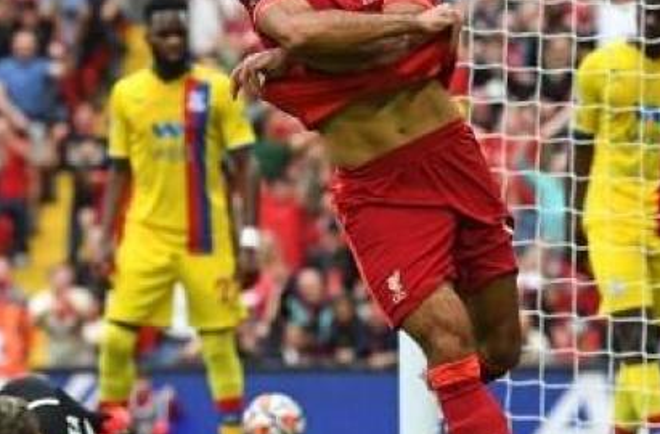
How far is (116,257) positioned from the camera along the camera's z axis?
633 inches

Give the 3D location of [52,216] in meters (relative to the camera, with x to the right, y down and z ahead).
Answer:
(-2.34, -0.01, 24.96)

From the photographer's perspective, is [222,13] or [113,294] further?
[222,13]

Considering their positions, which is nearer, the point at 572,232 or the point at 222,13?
the point at 572,232

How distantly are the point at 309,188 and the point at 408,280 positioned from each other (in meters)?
14.2

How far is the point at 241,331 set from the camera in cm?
2239

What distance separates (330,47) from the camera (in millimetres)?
9600

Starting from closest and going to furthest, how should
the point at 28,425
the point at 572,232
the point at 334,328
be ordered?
the point at 28,425 → the point at 572,232 → the point at 334,328

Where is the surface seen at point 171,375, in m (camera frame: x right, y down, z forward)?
(-1.13, 1.12, 21.10)

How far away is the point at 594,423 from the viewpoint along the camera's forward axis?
19090 mm

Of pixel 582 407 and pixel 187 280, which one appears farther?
pixel 582 407

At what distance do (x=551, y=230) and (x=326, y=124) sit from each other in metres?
9.66

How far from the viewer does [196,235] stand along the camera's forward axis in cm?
1594

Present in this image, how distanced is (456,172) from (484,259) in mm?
351

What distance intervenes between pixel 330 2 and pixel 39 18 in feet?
53.0

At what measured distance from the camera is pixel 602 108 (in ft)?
46.8

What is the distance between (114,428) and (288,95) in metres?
5.06

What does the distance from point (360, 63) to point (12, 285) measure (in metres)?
13.6

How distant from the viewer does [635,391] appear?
14277 mm

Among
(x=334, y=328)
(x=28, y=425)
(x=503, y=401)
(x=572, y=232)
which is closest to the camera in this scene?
(x=28, y=425)

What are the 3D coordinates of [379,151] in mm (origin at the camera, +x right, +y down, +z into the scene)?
(165, -216, 9878)

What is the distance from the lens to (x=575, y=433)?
62.2ft

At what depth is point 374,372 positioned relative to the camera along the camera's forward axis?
70.1ft
